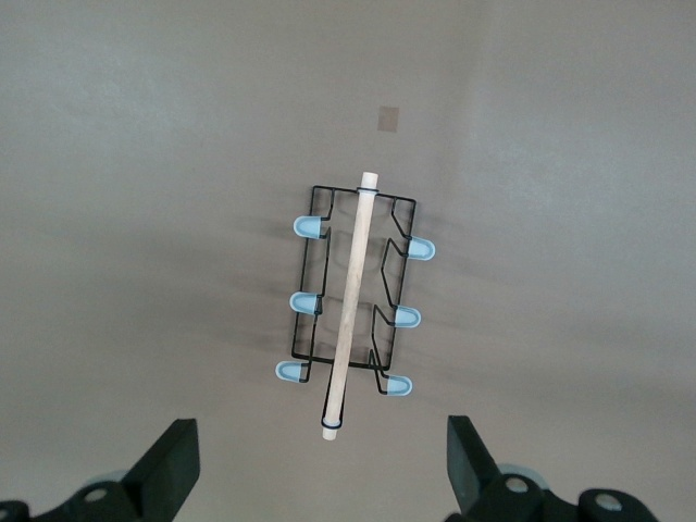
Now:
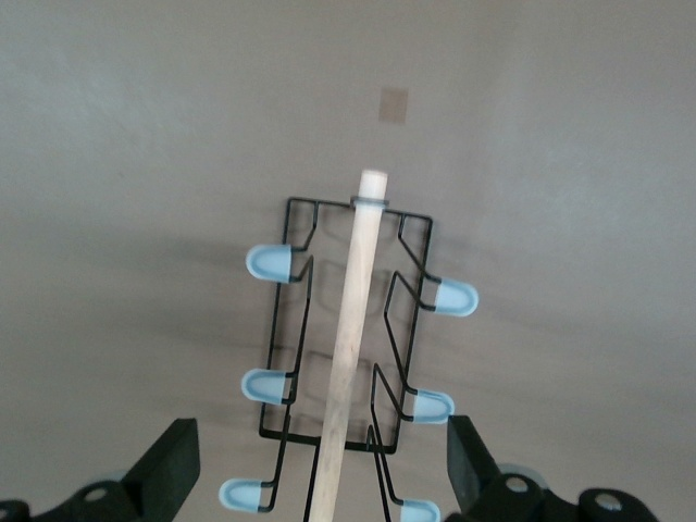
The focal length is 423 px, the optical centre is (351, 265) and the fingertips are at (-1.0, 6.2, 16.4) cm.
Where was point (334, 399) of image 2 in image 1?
[344, 324]
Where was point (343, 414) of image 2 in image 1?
[350, 332]
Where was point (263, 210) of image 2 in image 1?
[295, 195]
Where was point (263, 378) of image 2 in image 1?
[303, 298]
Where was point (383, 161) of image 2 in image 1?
[380, 159]
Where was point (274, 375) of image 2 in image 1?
[309, 296]
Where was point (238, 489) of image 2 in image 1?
[287, 367]
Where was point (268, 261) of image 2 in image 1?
[306, 226]
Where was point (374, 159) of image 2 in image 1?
[374, 158]
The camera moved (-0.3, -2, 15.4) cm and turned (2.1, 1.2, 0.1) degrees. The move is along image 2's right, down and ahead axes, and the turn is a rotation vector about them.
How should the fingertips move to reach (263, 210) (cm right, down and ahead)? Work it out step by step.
Match in image 1: (295, 195)
Lens distortion: small
Corrected for the turn = (295, 195) rotated by (-2.1, -1.2, -0.1) degrees = (286, 211)
Parallax in x = 286 - 263 = 23 px
Pixels from centre = 286 - 351 = -65 px
Depth = (focal length * move right - pixels from centre * move ahead) / parallax = (423 * (-0.3) - (-65) * 15.4) / 23 = (-126.9 - (-1001)) / 23 = 874.1 / 23 = 38.0 cm
Right of the camera = (x - centre x) * depth / focal length = (263 - 351) * 38.0 / 423 = -7.9 cm
Down from the camera = (y - centre y) * depth / focal length = (210 - 265) * 38.0 / 423 = -4.9 cm
From the fingertips = (right, down, depth) - fingertips = (-7.9, -4.9, 38.0) - (-1.0, 6.2, 16.4) = (-6.9, -11.1, 21.6) cm
Between the fingers? no
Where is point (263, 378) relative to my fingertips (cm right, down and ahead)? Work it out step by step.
Match in image 1: (303, 298)
Lens distortion: small
Corrected for the turn = (303, 298) rotated by (-2.1, -1.2, -0.1) degrees = (294, 314)
Parallax in y = 314 - 378 = -64 px
Pixels from centre = 314 - 265 = 49 px
Depth = (focal length * move down - pixels from centre * move ahead) / parallax = (423 * (-2) - 49 * 15.4) / (-64) = (-846 - 754.6) / (-64) = -1600.6 / (-64) = 25.0 cm
Right of the camera = (x - centre x) * depth / focal length = (263 - 351) * 25.0 / 423 = -5.2 cm
Down from the camera = (y - centre y) * depth / focal length = (378 - 265) * 25.0 / 423 = 6.7 cm
From the fingertips = (right, down, depth) - fingertips = (-5.2, 6.7, 25.0) - (-1.0, 6.2, 16.4) = (-4.2, 0.5, 8.6) cm
Between the fingers? no
